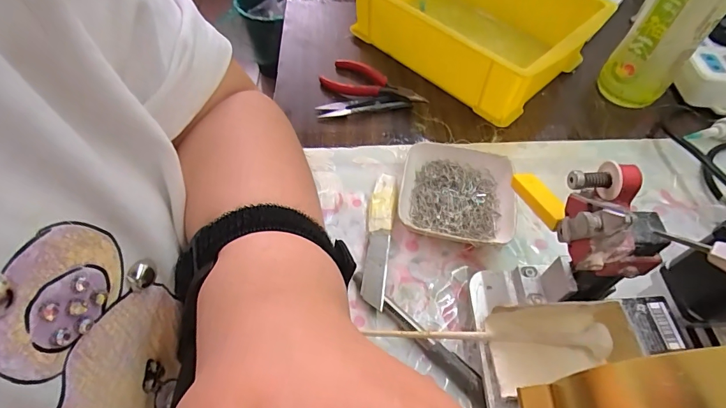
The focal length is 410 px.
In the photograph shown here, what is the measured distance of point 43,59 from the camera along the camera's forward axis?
0.508ft

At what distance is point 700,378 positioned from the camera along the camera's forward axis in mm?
115

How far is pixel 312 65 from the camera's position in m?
0.476

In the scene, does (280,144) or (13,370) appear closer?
(13,370)

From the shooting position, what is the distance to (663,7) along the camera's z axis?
0.369 meters

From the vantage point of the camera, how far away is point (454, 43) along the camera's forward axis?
1.282ft

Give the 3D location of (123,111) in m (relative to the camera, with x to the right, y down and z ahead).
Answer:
(-0.103, -0.040, 0.174)

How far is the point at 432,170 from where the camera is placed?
372mm

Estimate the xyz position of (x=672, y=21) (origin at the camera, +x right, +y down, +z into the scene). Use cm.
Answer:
(28.2, -16.6, 36.9)

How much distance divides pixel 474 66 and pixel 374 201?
17.0 cm

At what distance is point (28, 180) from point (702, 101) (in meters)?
0.569

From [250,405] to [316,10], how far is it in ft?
1.788

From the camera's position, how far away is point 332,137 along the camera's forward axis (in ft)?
1.360

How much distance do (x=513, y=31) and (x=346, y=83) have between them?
0.237m

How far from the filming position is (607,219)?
18.9cm

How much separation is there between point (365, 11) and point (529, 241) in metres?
0.310

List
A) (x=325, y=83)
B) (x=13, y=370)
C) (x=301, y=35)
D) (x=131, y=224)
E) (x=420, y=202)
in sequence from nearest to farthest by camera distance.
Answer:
(x=13, y=370) < (x=131, y=224) < (x=420, y=202) < (x=325, y=83) < (x=301, y=35)

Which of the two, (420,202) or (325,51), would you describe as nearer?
(420,202)

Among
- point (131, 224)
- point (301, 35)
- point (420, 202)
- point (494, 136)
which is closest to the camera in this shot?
point (131, 224)

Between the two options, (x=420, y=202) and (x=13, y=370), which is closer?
(x=13, y=370)

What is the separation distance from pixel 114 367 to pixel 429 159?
0.288m

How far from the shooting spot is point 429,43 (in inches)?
16.47

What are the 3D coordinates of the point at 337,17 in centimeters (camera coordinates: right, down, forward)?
(-3.4, -24.2, 52.7)
